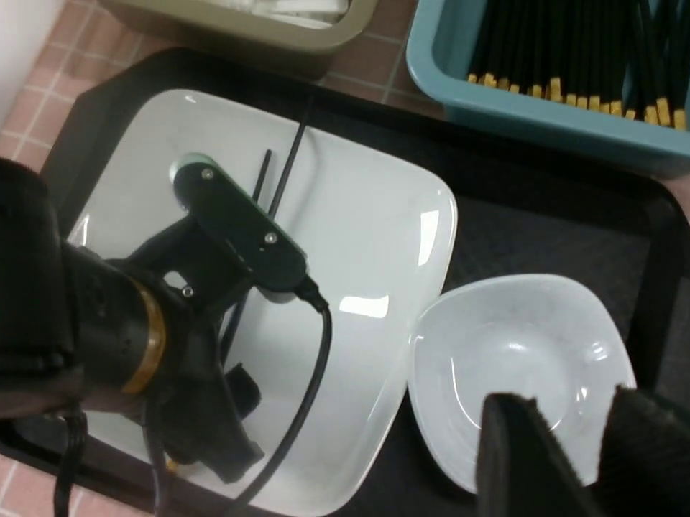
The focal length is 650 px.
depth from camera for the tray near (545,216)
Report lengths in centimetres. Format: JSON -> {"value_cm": 44}
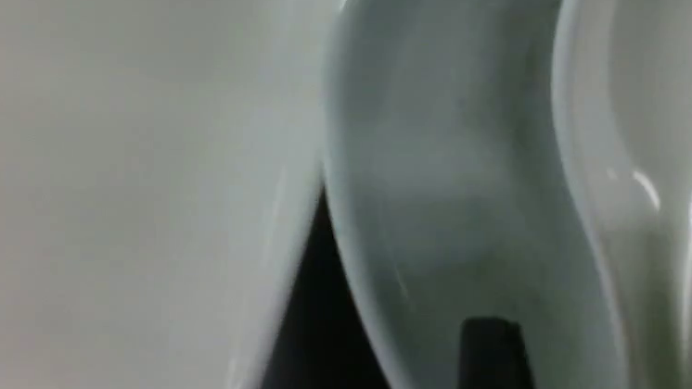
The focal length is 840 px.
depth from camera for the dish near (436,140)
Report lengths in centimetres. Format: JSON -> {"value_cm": 14}
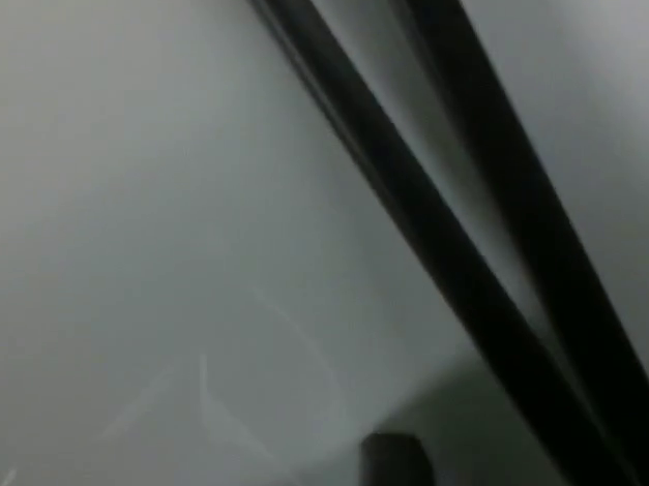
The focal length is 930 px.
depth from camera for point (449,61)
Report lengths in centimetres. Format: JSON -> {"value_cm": 11}
